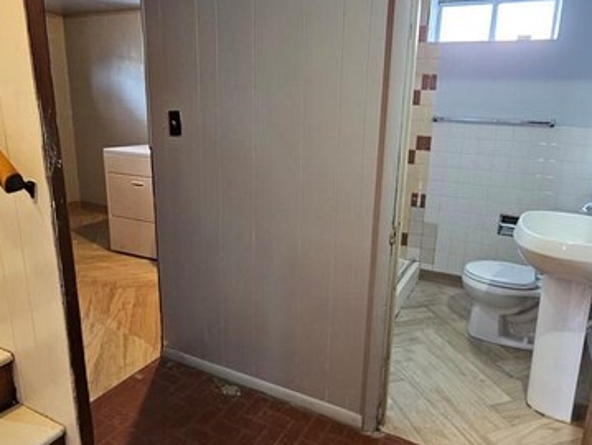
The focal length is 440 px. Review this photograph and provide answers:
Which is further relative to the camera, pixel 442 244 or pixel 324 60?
pixel 442 244

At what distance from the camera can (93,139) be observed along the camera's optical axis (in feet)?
16.9

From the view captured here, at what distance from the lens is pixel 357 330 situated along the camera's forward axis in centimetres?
179

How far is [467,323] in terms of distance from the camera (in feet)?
8.95

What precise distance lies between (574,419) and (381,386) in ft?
3.04

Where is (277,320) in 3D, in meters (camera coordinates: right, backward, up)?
(-0.07, -1.98, -0.44)

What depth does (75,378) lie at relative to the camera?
128 cm

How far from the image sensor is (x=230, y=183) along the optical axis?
1.92 metres

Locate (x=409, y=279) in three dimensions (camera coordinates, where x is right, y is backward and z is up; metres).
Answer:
(0.81, -3.01, -0.39)

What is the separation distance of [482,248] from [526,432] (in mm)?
1545

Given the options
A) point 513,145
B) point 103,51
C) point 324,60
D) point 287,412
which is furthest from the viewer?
point 103,51

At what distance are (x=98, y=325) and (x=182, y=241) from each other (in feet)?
3.40

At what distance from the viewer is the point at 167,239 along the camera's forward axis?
7.18 feet

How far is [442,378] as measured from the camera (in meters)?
2.21

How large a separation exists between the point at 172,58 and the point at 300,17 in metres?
0.62

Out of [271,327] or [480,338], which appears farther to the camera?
[480,338]

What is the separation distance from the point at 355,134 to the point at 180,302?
127 centimetres

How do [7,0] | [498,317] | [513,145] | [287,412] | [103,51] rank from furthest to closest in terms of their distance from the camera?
[103,51] > [513,145] > [498,317] > [287,412] > [7,0]

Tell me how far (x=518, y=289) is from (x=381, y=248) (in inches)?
45.9

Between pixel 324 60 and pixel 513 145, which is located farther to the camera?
pixel 513 145

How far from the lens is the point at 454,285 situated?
3290mm

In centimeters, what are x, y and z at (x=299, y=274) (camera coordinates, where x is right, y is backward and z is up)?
(2, -187, -22)

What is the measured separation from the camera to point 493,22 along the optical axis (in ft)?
9.82
